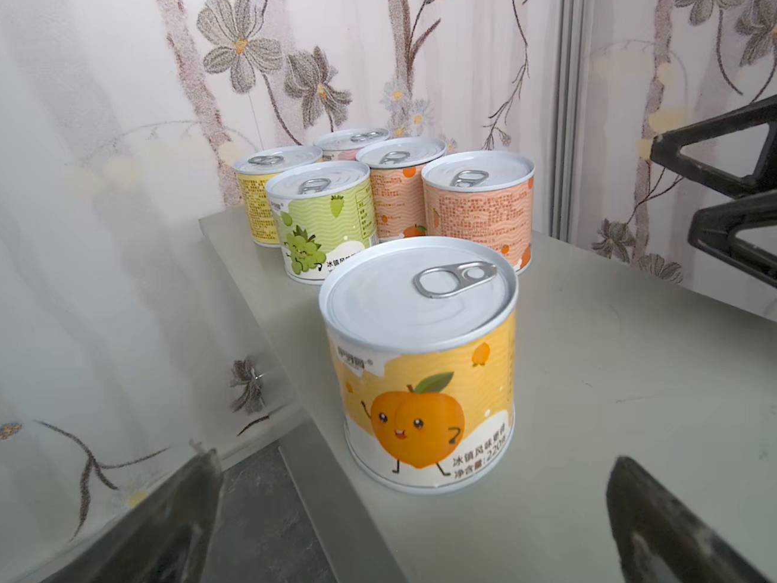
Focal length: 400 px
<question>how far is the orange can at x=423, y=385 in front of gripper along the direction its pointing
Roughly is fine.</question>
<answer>3 cm more.</answer>
